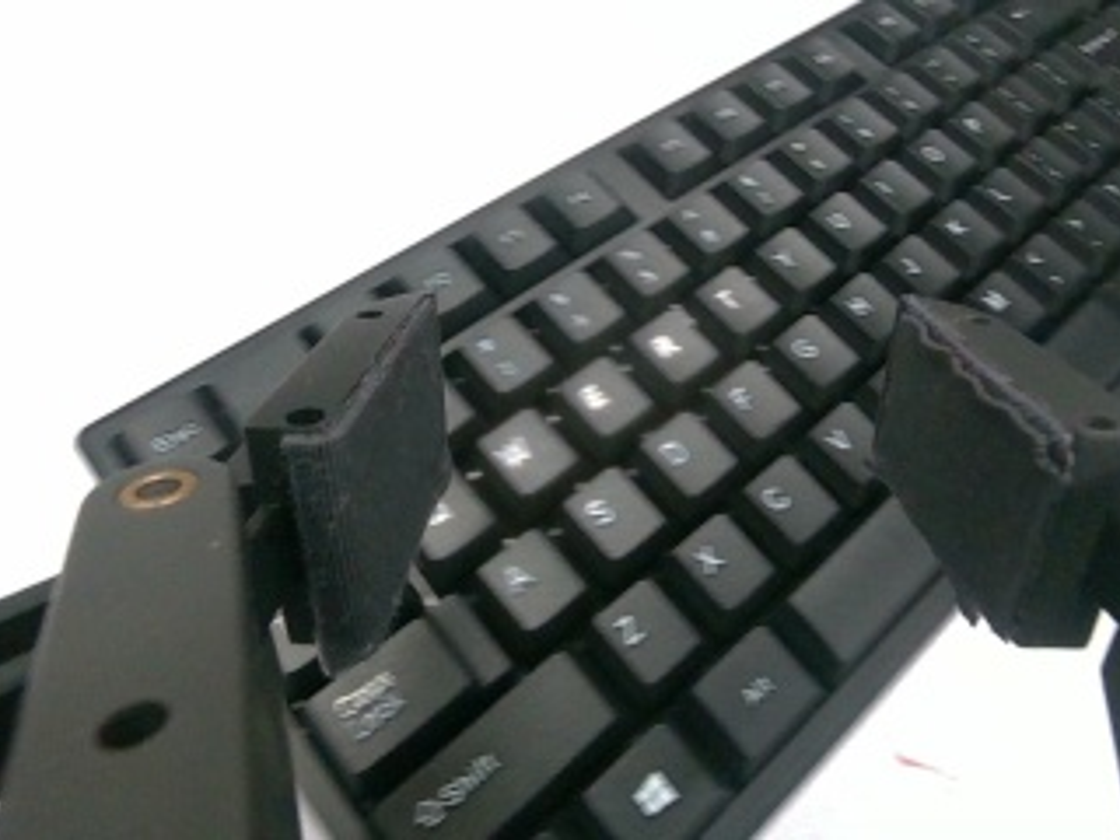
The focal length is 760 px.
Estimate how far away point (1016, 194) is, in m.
0.186
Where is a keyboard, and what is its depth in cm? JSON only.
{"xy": [1048, 162], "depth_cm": 19.3}
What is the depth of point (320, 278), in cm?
17.6
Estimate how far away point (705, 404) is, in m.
0.151
